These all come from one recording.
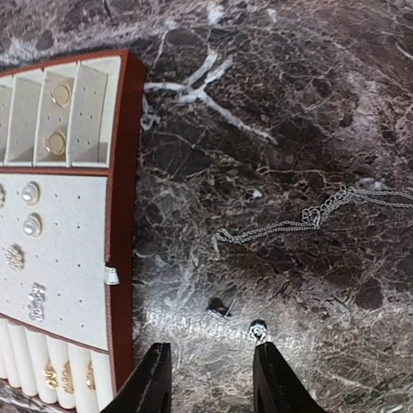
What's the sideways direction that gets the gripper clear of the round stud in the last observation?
Right

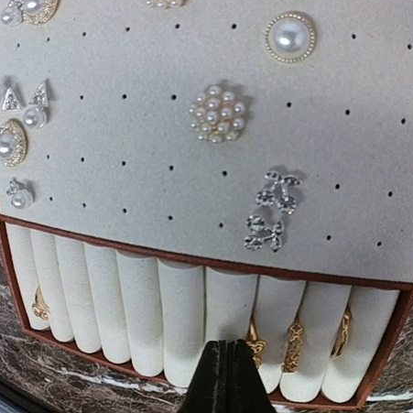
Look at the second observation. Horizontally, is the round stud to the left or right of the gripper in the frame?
Right

